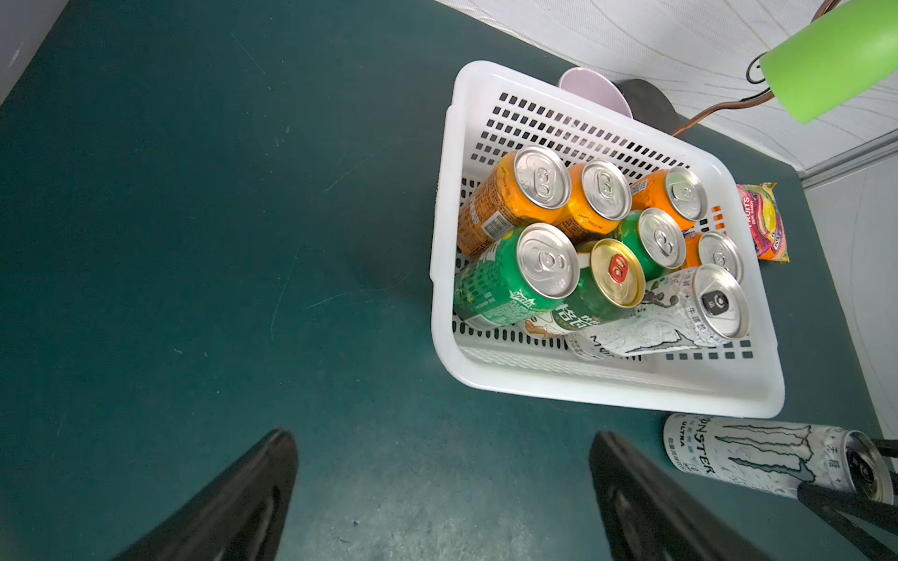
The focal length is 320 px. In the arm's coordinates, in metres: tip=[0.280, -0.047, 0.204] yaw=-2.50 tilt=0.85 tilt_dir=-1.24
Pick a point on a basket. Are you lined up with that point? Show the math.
Basket: pixel (510, 111)
Where the gripper would land if it went straight down: (369, 409)
Error right in the picture ≈ 0.110 m
Error up in the picture ≈ 0.259 m
Picture right, in the arm's axes = (cos(yaw), sin(yaw)) = (cos(-2.50), sin(-2.50)) = (-0.801, -0.598)
Picture up, in the arm's axes = (-sin(yaw), cos(yaw)) = (0.598, -0.801)
Move = error right × picture right + error up × picture up = 0.110 × (-0.801, -0.598) + 0.259 × (0.598, -0.801) = (0.067, -0.273) m
New position = tip + move = (0.280, -0.047) + (0.067, -0.273) = (0.347, -0.320) m
Length of the move = √(0.067² + (-0.273)²) = 0.281 m
Lined up (within 0.02 m)? 0.281 ≥ 0.02, so no
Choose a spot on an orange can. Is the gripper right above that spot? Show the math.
Orange can: pixel (669, 190)
Where the gripper would land if it went straight down: (369, 409)
Error right in the picture ≈ 0.251 m
Error up in the picture ≈ 0.179 m
Picture right, in the arm's axes = (cos(yaw), sin(yaw)) = (cos(-2.50), sin(-2.50)) = (-0.801, -0.598)
Picture up, in the arm's axes = (-sin(yaw), cos(yaw)) = (0.598, -0.801)
Move = error right × picture right + error up × picture up = 0.251 × (-0.801, -0.598) + 0.179 × (0.598, -0.801) = (-0.094, -0.293) m
New position = tip + move = (0.280, -0.047) + (-0.094, -0.293) = (0.186, -0.340) m
Length of the move = √((-0.094)² + (-0.293)²) = 0.308 m
Lined up (within 0.02 m)? 0.308 ≥ 0.02, so no
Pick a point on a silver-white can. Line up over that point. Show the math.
Silver-white can: pixel (768, 456)
Where the gripper would land if it went straight down: (369, 409)
Error right in the picture ≈ 0.325 m
Error up in the picture ≈ -0.038 m
Picture right, in the arm's axes = (cos(yaw), sin(yaw)) = (cos(-2.50), sin(-2.50)) = (-0.801, -0.598)
Picture up, in the arm's axes = (-sin(yaw), cos(yaw)) = (0.598, -0.801)
Move = error right × picture right + error up × picture up = 0.325 × (-0.801, -0.598) + (-0.038) × (0.598, -0.801) = (-0.283, -0.164) m
New position = tip + move = (0.280, -0.047) + (-0.283, -0.164) = (-0.003, -0.211) m
Length of the move = √((-0.283)² + (-0.164)²) = 0.327 m
Lined up before moving (within 0.02 m)? 0.327 ≥ 0.02, so no
